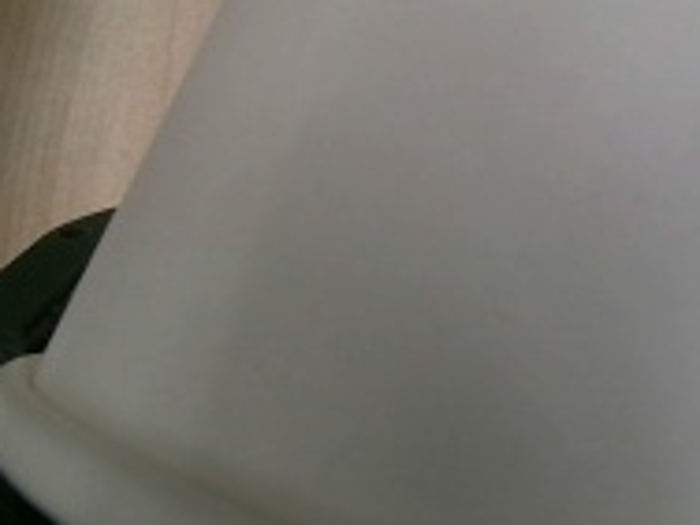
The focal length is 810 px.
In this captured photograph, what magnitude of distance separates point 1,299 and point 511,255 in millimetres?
44

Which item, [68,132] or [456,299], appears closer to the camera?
[456,299]

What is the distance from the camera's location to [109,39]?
6.38 inches

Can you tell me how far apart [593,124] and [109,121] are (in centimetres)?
12.1

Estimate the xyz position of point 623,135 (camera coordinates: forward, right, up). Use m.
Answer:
(0.060, 0.021, 0.010)

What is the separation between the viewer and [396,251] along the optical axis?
0.204ft

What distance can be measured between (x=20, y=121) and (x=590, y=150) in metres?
0.13

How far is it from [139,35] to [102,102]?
0.01m

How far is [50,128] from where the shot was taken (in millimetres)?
160

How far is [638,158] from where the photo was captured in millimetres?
60

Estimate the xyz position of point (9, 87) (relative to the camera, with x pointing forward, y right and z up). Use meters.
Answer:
(0.161, -0.064, 0.034)

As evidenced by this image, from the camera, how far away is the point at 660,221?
5.9 cm

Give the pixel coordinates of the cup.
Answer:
(690, 247)

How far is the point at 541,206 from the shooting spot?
60mm

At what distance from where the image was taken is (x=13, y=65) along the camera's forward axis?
161 mm

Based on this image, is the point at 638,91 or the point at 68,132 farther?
the point at 68,132

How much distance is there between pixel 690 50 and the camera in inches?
2.40
